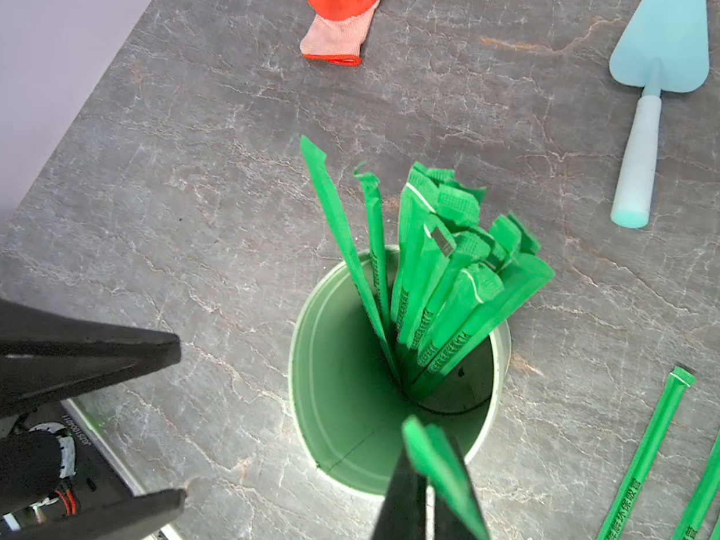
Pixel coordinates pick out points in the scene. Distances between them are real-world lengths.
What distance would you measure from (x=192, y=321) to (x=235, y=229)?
95 millimetres

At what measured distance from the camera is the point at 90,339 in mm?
150

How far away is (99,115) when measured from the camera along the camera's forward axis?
1.696 feet

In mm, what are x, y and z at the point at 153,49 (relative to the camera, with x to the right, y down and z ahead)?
(-243, -248, 498)

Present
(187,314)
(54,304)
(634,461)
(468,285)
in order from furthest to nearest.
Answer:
(54,304), (187,314), (634,461), (468,285)

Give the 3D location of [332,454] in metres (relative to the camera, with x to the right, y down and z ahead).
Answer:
(-0.011, 0.083, 0.202)

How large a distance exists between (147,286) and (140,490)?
183mm

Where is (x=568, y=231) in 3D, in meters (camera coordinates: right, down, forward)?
(0.172, -0.029, 0.296)

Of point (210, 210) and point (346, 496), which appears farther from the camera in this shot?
point (210, 210)

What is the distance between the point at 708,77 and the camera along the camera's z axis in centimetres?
26.5

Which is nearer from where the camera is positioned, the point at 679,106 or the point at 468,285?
the point at 468,285

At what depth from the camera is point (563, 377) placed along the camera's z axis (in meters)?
0.289

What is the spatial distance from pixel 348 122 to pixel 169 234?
223mm

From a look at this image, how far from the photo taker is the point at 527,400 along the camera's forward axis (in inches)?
11.72

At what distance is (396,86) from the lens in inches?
14.56

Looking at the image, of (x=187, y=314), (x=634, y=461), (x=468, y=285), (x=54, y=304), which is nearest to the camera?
(x=468, y=285)

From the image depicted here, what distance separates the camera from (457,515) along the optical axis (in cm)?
6.9

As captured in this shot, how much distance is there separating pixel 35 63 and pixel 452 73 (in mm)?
485

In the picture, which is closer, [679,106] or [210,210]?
[679,106]

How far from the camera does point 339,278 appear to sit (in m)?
0.205

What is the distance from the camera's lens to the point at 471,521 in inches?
2.64

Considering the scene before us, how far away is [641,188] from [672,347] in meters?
0.113

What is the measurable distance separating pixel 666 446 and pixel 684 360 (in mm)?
59
